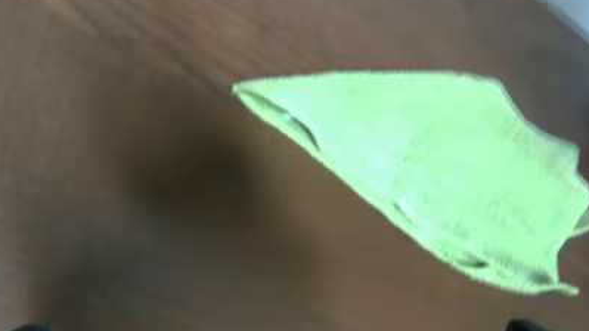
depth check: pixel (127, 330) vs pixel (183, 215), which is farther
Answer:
pixel (183, 215)
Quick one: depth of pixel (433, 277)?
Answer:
35.1 centimeters
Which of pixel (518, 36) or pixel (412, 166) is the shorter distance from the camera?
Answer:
pixel (412, 166)
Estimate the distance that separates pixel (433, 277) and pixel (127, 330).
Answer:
21.9 centimeters
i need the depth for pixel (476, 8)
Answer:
50.9 centimeters
